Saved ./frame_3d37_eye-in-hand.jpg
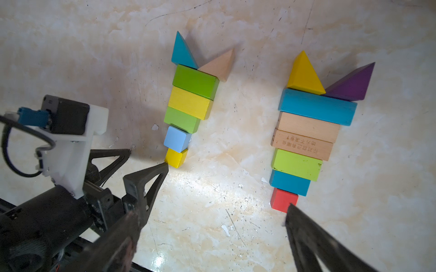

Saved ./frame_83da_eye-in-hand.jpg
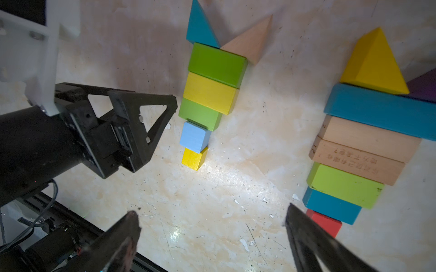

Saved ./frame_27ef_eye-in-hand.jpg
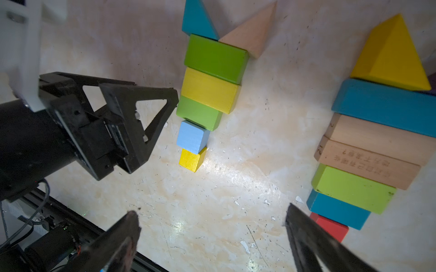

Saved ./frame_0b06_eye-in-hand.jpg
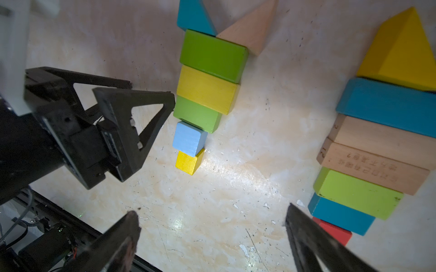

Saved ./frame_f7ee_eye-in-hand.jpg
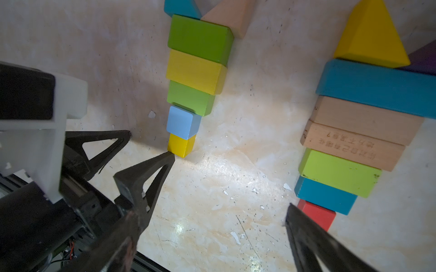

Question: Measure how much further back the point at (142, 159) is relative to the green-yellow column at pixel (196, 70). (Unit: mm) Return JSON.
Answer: {"result_mm": 84}

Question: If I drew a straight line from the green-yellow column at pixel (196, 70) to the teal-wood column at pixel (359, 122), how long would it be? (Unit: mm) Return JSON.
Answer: {"result_mm": 162}

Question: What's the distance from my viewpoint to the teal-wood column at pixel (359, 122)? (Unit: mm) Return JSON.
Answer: {"result_mm": 139}

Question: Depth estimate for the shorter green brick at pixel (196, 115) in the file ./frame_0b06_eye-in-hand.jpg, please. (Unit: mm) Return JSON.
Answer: {"result_mm": 168}

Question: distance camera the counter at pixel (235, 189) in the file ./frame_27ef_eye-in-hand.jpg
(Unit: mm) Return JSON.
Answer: {"result_mm": 210}

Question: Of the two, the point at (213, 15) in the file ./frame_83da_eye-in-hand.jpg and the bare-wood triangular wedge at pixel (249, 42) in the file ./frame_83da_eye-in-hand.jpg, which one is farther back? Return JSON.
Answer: {"result": "point at (213, 15) in the file ./frame_83da_eye-in-hand.jpg"}

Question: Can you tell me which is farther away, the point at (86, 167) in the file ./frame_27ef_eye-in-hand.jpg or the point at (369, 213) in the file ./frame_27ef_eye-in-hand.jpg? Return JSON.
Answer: {"result": "point at (369, 213) in the file ./frame_27ef_eye-in-hand.jpg"}

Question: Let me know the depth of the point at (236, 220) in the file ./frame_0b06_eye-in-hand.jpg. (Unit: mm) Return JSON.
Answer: {"result_mm": 212}

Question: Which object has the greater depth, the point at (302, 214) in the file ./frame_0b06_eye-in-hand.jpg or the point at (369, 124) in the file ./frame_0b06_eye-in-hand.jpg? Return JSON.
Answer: {"result": "point at (369, 124) in the file ./frame_0b06_eye-in-hand.jpg"}

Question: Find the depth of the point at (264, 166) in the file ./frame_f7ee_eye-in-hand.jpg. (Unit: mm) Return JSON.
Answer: {"result_mm": 188}

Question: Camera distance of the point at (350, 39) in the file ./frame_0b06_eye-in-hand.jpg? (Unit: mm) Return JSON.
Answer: {"result_mm": 136}

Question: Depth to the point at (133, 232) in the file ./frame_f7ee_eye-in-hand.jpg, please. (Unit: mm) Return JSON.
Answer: {"result_mm": 87}

